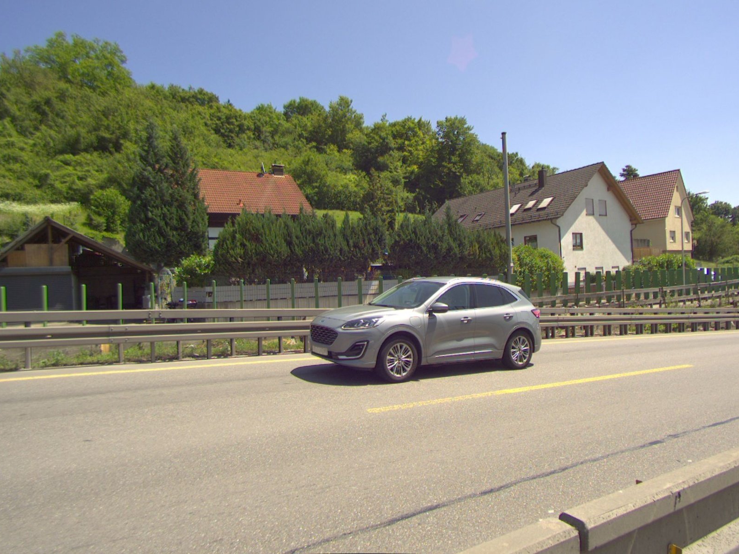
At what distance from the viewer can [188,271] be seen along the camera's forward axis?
18.8m

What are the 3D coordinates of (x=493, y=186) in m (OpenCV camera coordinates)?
(12.59, -8.84, 46.52)

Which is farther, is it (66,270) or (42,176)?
(42,176)

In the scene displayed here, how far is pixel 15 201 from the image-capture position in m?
38.2

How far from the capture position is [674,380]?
24.2 ft

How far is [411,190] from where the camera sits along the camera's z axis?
6635 cm

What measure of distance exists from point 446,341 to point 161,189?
18256 mm

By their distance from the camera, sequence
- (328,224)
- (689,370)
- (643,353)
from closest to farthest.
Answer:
(689,370) < (643,353) < (328,224)

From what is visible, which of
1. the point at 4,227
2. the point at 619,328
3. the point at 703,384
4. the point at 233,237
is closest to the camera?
the point at 703,384

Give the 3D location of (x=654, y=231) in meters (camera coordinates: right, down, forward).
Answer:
(30.91, -4.67, 49.52)

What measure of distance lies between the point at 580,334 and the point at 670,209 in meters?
46.1

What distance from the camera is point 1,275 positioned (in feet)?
64.8

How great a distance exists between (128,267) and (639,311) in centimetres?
2653

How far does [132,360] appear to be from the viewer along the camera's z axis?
26.3 ft

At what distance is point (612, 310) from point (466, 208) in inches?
1134

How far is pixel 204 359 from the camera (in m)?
8.36

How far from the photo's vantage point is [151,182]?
21329 millimetres

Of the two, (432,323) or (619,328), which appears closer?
(432,323)

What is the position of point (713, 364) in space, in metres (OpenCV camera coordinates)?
(6.75, 1.64, 8.94)

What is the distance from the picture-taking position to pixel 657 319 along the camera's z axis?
18.7 metres

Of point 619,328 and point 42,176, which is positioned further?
point 42,176

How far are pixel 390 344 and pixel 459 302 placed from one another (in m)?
1.44

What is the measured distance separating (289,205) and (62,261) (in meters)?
15.1
